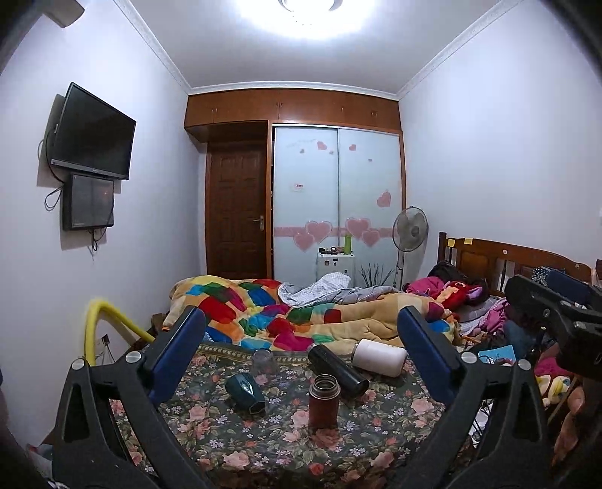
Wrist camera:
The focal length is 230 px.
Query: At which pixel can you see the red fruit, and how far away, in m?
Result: I can't tell, because I don't see any red fruit.
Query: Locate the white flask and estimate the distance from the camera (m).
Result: <380, 356>, 0.492 m
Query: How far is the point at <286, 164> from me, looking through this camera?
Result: 2.287 m.
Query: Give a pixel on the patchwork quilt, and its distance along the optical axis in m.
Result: <263, 312>, 1.077 m
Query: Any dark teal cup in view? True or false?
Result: True.
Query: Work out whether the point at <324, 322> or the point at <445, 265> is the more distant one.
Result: The point at <445, 265>.
